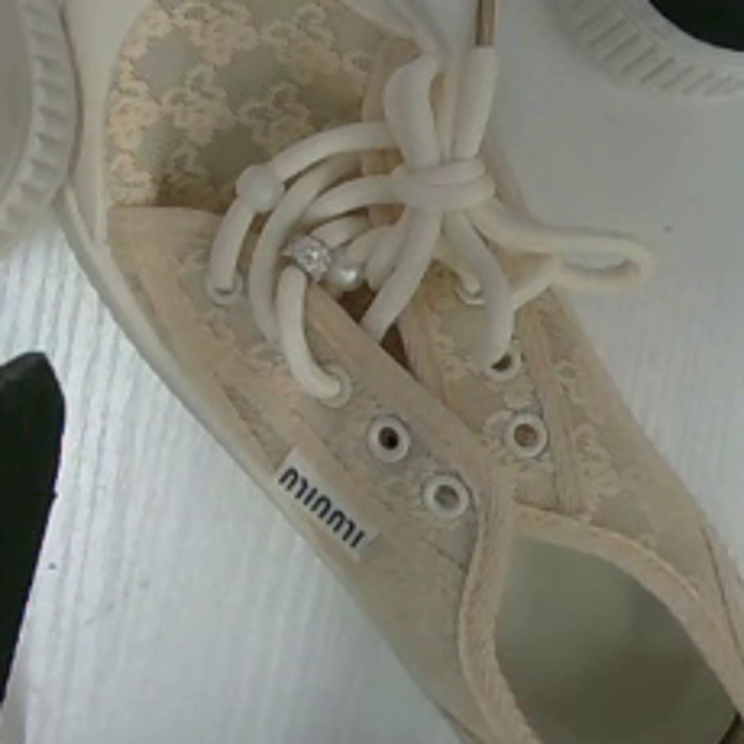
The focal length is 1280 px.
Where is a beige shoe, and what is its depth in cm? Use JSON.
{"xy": [286, 166], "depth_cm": 25.6}
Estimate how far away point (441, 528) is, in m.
0.247
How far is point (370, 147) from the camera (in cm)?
25.5
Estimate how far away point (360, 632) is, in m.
0.323
